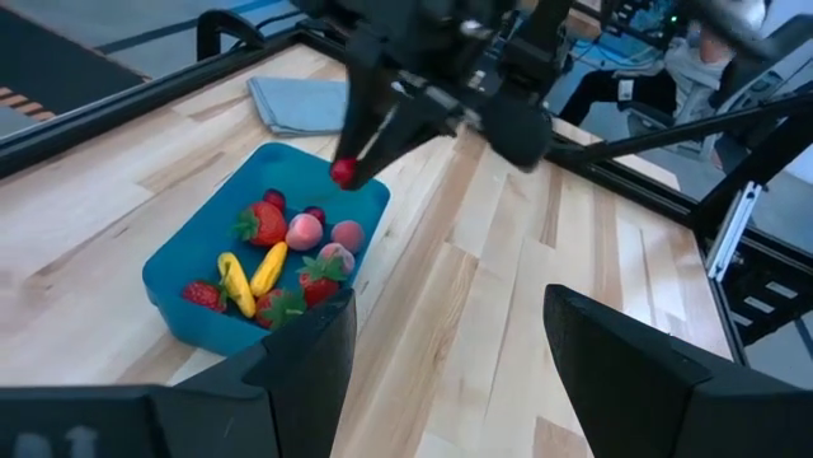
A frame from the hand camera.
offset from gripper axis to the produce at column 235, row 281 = 15.0cm left; 9.2cm down
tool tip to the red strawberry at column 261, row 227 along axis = 24.0cm
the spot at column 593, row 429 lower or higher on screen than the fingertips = lower
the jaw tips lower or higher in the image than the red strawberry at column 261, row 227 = lower
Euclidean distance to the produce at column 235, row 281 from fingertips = 26.3cm
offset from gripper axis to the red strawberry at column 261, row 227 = 14.1cm left; 6.2cm down
